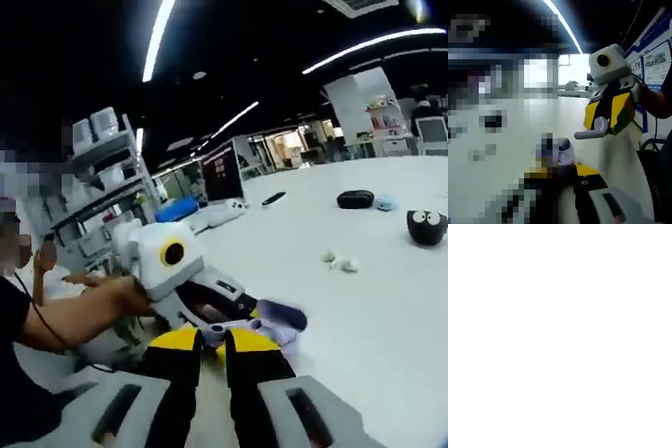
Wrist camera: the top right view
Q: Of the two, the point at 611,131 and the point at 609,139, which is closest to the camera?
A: the point at 611,131
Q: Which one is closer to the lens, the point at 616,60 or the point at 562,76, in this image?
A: the point at 616,60
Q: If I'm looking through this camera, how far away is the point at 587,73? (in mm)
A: 3984 mm
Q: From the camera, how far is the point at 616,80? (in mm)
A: 150 mm
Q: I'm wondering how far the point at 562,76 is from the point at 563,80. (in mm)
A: 200 mm
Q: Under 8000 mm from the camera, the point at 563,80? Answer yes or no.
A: yes
